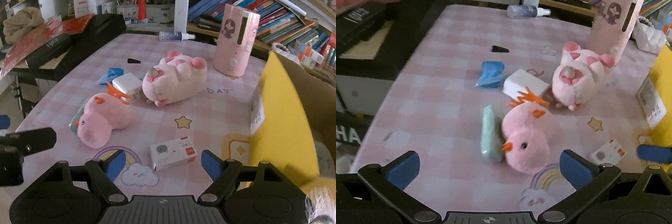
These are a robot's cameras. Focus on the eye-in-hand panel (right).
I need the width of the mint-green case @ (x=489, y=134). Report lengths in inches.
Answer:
1
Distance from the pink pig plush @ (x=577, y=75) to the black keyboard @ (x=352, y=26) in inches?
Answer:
15
